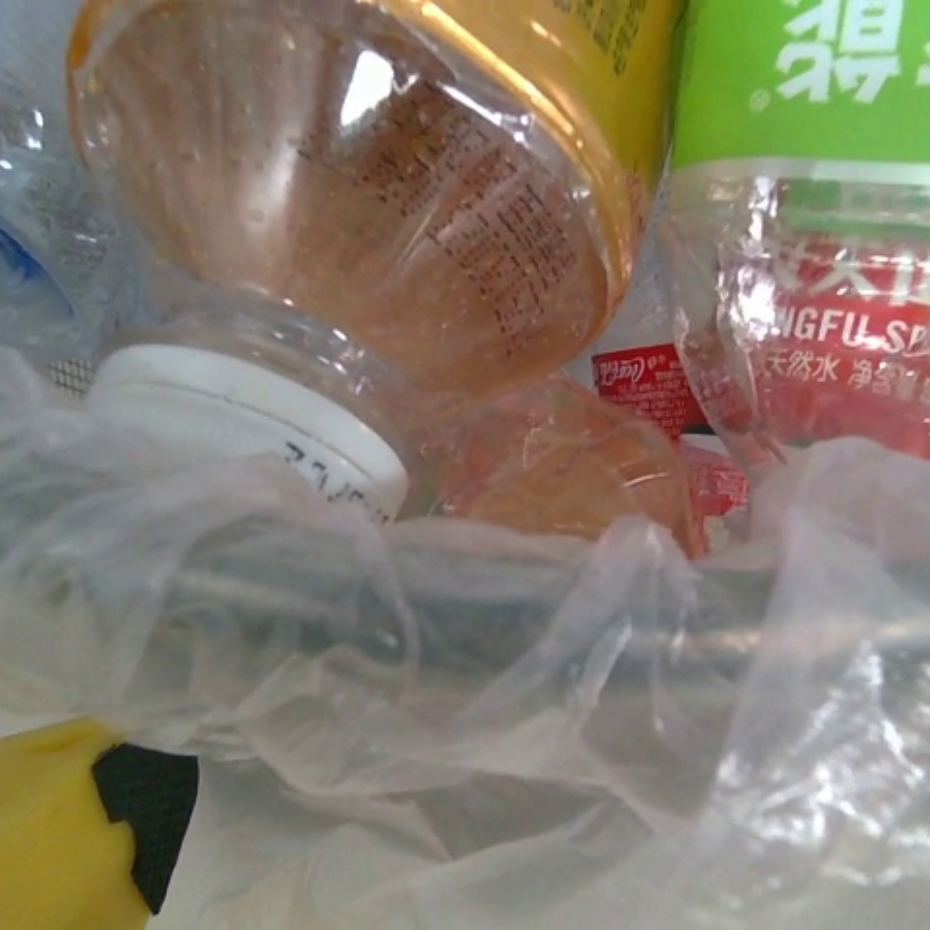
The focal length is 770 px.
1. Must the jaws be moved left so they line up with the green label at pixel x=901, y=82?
no
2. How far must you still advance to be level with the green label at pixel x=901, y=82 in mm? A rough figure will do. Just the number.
48
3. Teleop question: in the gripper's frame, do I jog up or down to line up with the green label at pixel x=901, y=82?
up
